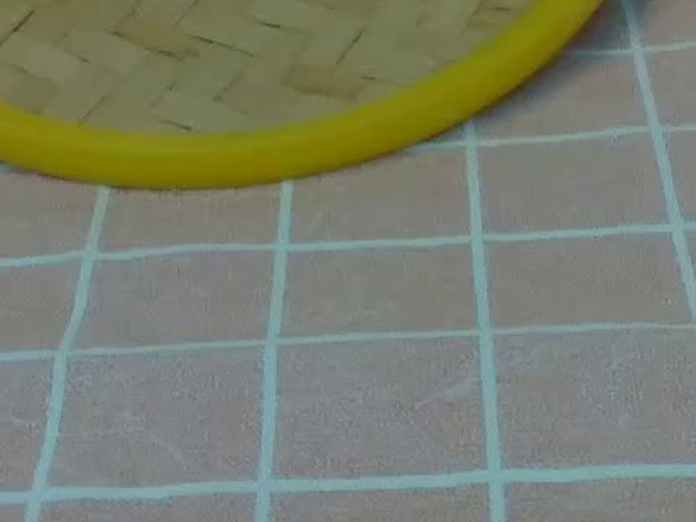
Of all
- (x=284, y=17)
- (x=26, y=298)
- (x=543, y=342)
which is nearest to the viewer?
(x=543, y=342)

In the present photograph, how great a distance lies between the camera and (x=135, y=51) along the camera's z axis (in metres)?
0.431

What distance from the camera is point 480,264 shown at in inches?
14.38

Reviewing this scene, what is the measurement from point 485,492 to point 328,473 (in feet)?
0.108

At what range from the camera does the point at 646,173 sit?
0.387 meters

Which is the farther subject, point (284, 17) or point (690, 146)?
point (284, 17)

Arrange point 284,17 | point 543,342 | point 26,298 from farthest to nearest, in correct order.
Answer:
point 284,17
point 26,298
point 543,342

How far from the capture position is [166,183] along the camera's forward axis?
396 millimetres

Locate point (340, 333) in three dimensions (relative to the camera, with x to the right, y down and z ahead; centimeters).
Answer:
(-0.2, 1.7, 35.0)

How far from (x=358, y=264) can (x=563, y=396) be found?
6.6 cm

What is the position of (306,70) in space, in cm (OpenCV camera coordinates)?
(-1.1, -5.3, 42.2)

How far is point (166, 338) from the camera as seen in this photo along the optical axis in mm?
353

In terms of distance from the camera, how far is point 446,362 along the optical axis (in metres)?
0.340

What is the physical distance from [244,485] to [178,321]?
5.6 centimetres

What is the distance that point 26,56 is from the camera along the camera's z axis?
1.398 feet

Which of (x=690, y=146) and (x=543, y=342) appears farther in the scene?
(x=690, y=146)

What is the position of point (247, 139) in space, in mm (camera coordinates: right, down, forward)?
(-26, -31, 396)

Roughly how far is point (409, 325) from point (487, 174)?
0.060 metres

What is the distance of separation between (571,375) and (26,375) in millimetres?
123

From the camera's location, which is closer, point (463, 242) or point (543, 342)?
point (543, 342)

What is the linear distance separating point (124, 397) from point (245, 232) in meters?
0.062

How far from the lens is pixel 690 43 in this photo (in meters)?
0.430

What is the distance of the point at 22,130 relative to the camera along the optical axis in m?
0.401
